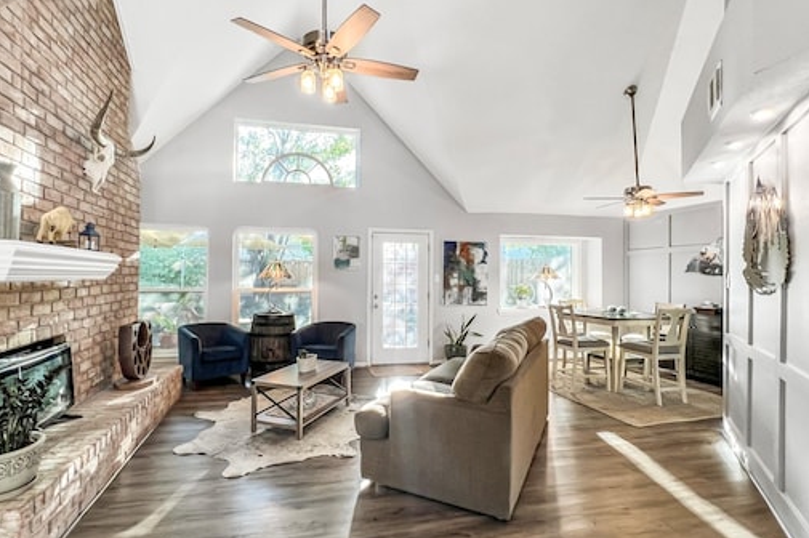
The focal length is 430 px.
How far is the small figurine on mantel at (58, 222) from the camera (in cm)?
249.2
